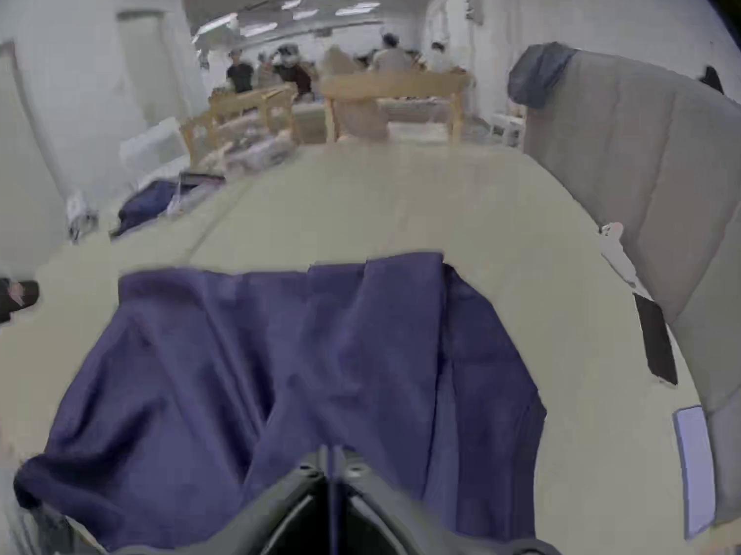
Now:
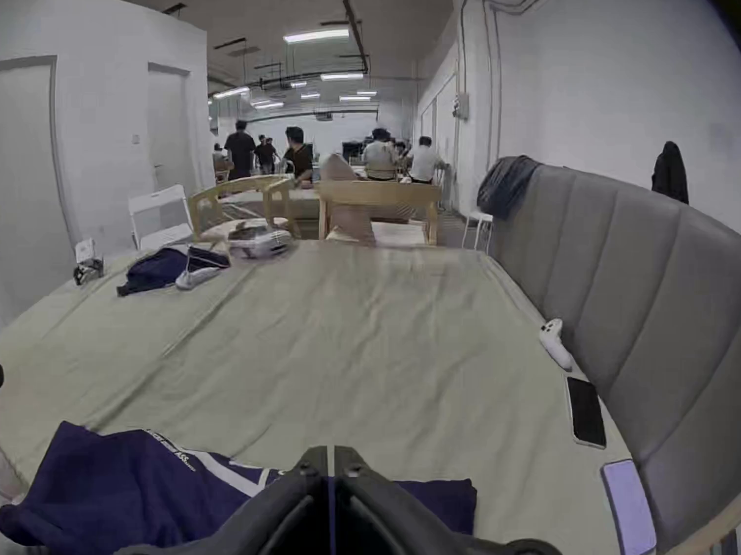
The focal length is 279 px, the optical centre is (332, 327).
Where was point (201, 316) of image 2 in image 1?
[194, 239]
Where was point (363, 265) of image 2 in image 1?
[380, 164]
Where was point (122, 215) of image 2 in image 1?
[114, 162]
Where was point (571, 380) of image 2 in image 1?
[637, 297]
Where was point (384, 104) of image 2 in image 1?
[388, 16]
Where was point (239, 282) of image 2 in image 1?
[236, 197]
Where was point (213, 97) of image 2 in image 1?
[197, 32]
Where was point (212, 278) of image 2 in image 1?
[206, 199]
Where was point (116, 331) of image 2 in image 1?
[108, 276]
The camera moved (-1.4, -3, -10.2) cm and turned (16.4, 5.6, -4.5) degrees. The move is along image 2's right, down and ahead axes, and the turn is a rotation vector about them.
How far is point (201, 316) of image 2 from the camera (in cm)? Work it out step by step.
In image 1: (194, 239)
Lens distortion: too large to triangulate
Depth ≈ 62.3 cm
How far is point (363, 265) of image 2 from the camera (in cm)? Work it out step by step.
In image 1: (380, 164)
Lens distortion: too large to triangulate
Depth ≈ 85.8 cm
